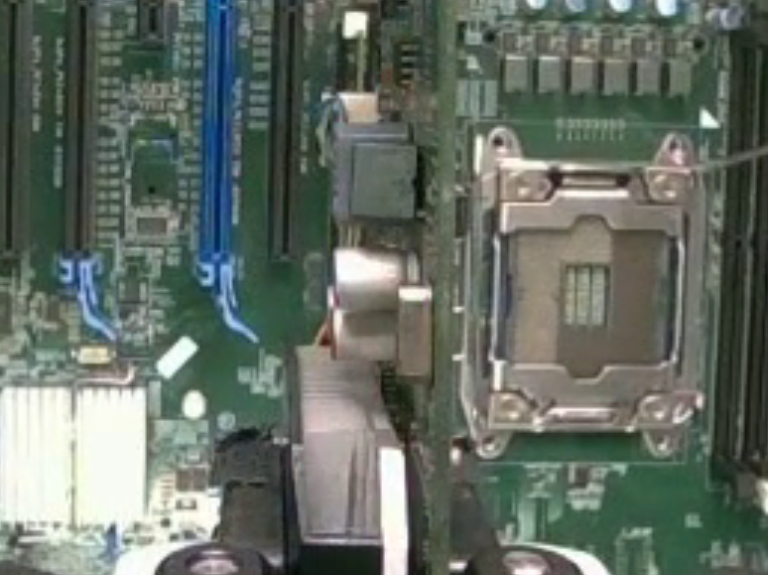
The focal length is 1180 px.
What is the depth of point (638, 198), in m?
0.36
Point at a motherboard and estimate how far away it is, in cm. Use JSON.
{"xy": [171, 108], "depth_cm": 35.5}
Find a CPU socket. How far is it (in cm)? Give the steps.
Pixel: (587, 248)
Edge pixels: (580, 431), (589, 163)
Size in pixels = √((589 - 580)² + (431 - 163)²) = 268 px
Actual size ≈ 8.4 cm
Distance = focal length × actual size / size in pixels = 1180 × 8.4 / 268 = 37.0 cm
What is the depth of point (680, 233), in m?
0.37
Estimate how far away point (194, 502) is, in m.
0.36
